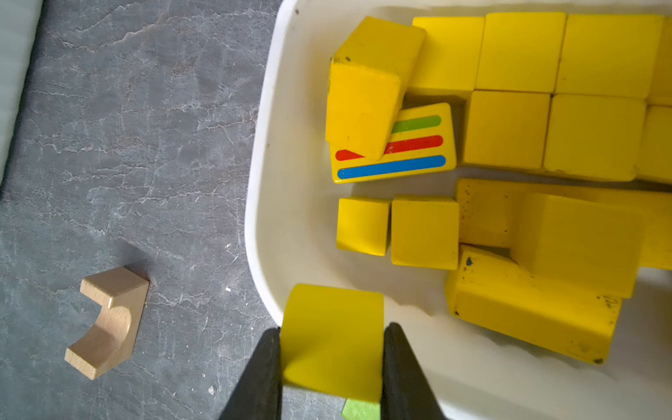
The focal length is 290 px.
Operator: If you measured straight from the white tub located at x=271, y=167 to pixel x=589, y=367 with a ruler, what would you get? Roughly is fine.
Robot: 15 centimetres
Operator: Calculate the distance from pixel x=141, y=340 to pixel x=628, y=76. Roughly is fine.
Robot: 32 centimetres
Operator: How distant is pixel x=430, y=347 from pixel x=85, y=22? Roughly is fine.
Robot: 33 centimetres
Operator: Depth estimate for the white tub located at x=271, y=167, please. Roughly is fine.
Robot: 13 centimetres
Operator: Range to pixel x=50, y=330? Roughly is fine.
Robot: 25 centimetres
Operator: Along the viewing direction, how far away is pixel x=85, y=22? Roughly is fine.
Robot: 22 centimetres
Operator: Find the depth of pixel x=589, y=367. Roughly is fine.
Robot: 13 centimetres
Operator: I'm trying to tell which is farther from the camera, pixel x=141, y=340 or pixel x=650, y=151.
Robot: Pixel x=141, y=340
